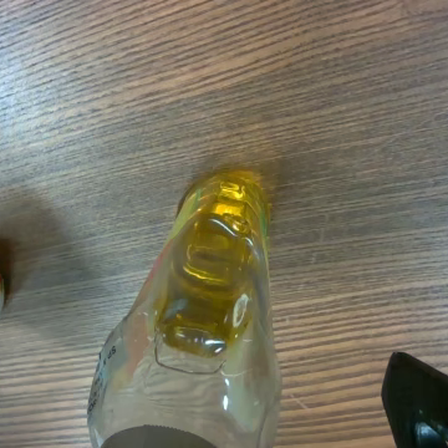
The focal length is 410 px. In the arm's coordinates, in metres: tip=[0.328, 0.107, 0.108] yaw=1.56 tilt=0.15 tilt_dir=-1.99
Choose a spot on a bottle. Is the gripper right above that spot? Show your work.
Bottle: at (186, 387)
Spot straight below the gripper: (187, 371)
Offset right in the image: about 0.001 m
Offset up in the image: about 0.005 m (as if seen from straight overhead; perspective puts the point's pixel below the landing spot)
Image right, in the arm's axes = (cos(yaw), sin(yaw)) = (cos(1.56), sin(1.56)) = (0.011, 1.000)
Image up, in the arm's axes = (-sin(yaw), cos(yaw)) = (-1.000, 0.011)
Move = offset right * image right + offset up * image up = 0.001 * (0.011, 1.000) + 0.005 * (-1.000, 0.011) = (-0.005, 0.001) m
Goal = tip + move = (0.328, 0.107) + (-0.005, 0.001) = (0.323, 0.108) m
Distance to move = sqrt((-0.005)^2 + 0.001^2) = 0.005 m
Lined up (within 0.02 m)? 0.005 < 0.02, so yes
